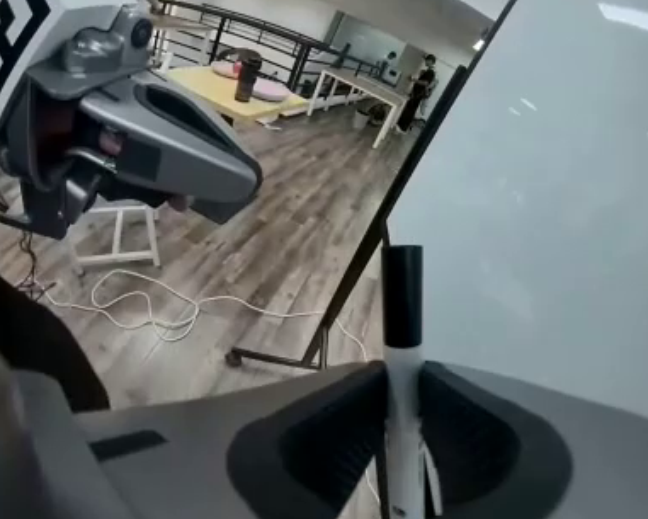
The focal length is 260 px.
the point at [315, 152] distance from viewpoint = 8 ft.
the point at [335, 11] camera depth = 9 ft.
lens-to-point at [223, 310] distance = 4 ft.
